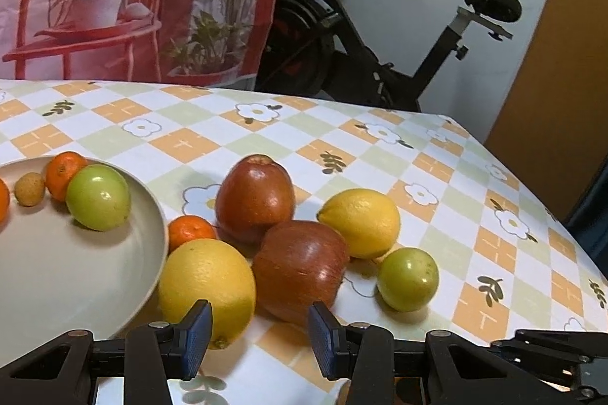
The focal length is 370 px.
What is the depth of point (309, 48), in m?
1.301
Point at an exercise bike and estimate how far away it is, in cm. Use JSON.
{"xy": [300, 63], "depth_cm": 135.9}
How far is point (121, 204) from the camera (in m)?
0.247
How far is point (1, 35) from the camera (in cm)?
56.6
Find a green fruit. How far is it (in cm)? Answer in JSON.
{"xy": [97, 197], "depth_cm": 23.6}
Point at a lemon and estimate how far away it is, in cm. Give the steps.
Location: (204, 270)
Edges: (165, 261), (251, 317)
Apparent span = sqrt((251 - 165)**2 + (317 - 261)**2) = 103 px
Actual span ~ 5.6 cm
Distance from the camera = focal length * actual span / apparent span = 370 * 5.6 / 103 = 20.1 cm
